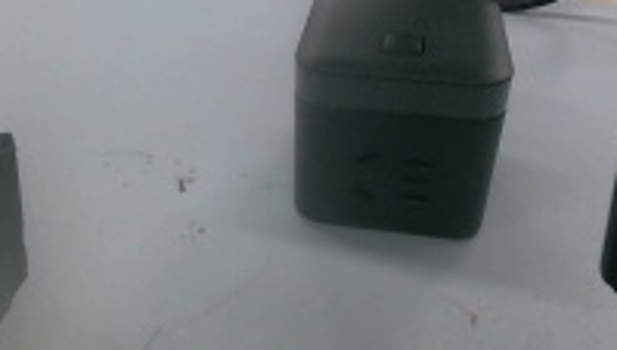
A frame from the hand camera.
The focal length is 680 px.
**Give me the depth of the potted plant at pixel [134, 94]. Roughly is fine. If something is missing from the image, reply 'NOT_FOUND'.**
NOT_FOUND

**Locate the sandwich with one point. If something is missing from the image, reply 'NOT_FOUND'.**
NOT_FOUND

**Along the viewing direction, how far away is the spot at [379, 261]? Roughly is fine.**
0.20 m

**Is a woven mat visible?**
No

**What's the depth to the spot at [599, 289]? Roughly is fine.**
0.20 m

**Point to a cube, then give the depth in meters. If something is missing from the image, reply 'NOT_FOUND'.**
[401, 109], 0.19 m

